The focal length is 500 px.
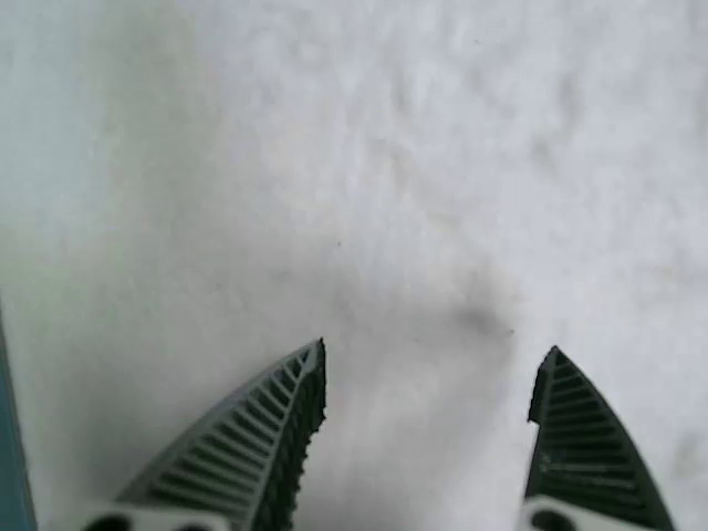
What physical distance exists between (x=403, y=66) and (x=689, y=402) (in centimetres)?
11.3

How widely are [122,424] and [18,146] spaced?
0.322 feet

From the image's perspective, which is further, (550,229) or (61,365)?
(61,365)

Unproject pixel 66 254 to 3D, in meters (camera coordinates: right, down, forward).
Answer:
(-0.094, -0.004, 0.164)

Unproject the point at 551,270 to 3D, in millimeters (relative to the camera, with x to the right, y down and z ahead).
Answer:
(51, 1, 130)

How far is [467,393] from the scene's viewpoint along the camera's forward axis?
0.447 feet

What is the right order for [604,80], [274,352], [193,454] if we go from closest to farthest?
[193,454], [604,80], [274,352]

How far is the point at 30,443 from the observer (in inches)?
6.72

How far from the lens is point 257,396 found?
0.335 ft

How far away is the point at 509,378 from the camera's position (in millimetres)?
133

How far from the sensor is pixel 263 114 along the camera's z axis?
147 mm

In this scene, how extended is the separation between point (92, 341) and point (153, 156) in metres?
0.063

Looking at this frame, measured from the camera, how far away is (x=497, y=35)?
5.16 inches

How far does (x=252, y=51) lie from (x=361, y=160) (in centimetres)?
4.6

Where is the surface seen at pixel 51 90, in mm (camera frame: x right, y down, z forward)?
(-99, -58, 163)

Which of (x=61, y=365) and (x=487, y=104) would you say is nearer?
(x=487, y=104)

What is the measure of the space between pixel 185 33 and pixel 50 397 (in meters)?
0.126

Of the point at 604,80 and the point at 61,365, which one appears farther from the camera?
the point at 61,365

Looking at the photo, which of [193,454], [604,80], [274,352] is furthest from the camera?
[274,352]

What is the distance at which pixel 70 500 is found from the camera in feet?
0.552

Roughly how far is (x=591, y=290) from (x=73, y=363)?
0.160 m

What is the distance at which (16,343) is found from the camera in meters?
0.170

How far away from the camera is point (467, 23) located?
0.133m
